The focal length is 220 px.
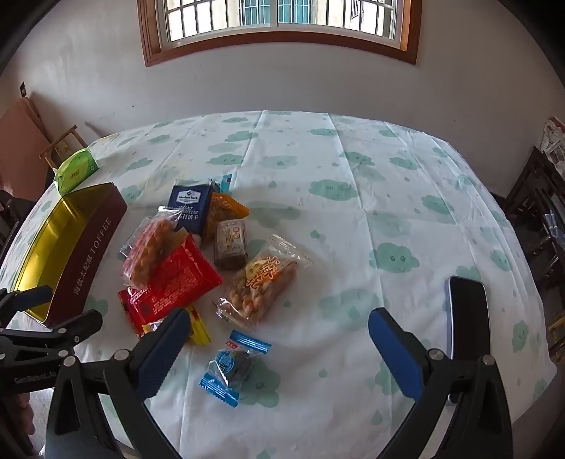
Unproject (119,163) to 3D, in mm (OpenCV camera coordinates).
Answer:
(-380, -194, 390)

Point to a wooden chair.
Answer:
[65, 146]

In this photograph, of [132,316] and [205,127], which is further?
[205,127]

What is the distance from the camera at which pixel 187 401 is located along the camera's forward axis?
0.139m

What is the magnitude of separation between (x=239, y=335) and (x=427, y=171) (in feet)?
1.452

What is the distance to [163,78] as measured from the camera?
87.4 centimetres

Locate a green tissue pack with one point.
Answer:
(76, 171)

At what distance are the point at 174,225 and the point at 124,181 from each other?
0.262 meters

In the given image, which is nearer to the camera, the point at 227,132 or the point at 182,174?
the point at 182,174

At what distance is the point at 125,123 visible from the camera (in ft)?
3.534

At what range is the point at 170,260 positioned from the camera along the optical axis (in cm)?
19.1

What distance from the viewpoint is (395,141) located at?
0.417m

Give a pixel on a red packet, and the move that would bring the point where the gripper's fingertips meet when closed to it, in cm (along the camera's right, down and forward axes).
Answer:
[173,282], offset (-9.7, -0.1, 5.2)

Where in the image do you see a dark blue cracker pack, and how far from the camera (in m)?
[191,208], 0.222 m

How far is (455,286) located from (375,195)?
172 mm

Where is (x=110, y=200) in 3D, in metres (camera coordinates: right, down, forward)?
(-0.246, -0.065, 0.244)

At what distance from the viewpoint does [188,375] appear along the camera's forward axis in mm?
154

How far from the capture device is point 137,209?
284mm

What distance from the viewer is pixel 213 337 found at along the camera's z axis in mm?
177

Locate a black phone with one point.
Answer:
(466, 314)

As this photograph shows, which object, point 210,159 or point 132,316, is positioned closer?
point 132,316

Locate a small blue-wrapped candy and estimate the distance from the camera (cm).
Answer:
(231, 367), 14.3 cm

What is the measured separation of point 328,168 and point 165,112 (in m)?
1.291
